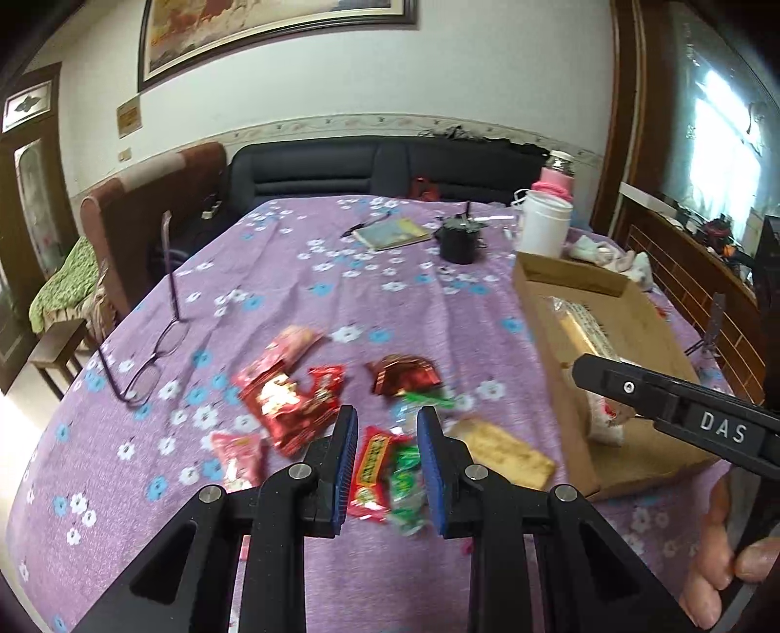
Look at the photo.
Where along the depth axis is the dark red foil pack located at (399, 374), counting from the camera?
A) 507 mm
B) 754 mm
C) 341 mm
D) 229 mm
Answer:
D)
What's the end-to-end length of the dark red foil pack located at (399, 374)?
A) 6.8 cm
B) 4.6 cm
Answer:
B)
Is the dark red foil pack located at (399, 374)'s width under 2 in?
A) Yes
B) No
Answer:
A)
